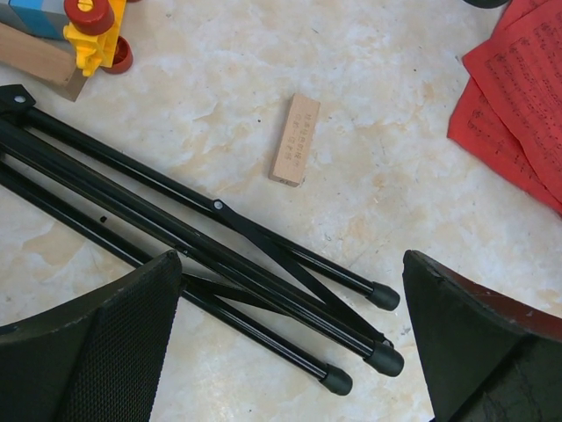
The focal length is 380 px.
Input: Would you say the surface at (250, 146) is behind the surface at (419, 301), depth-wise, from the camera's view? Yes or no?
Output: Yes
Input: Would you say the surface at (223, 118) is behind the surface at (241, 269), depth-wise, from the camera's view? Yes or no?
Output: Yes
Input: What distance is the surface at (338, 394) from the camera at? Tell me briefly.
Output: In camera coordinates, the surface at (338, 394) has a depth of 28.9 centimetres.
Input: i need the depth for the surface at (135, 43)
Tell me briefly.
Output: Seen from the camera, the surface at (135, 43) lies at a depth of 30.5 centimetres.
